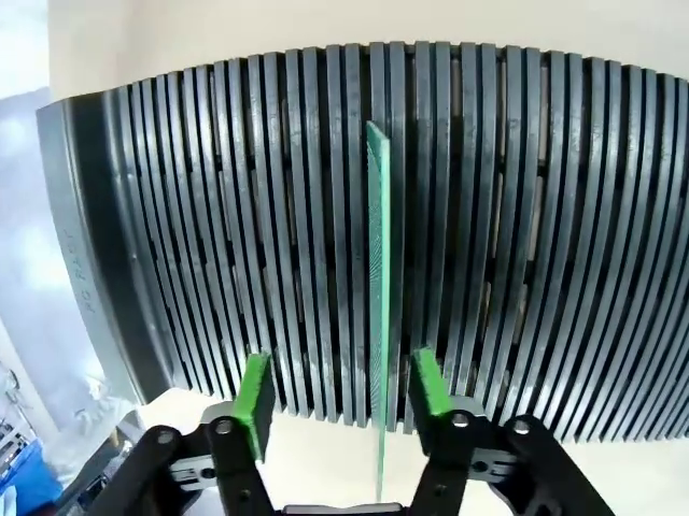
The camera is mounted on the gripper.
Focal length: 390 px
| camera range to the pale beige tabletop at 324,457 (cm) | 23.9 |
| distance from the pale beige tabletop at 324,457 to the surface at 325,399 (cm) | 7.2 |
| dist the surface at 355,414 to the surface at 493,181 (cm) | 13.7 |
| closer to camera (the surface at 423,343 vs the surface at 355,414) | surface at 423,343 |
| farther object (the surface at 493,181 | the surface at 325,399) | surface at 325,399 |
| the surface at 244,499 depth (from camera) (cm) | 7.6 |
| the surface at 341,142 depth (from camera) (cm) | 13.9 |
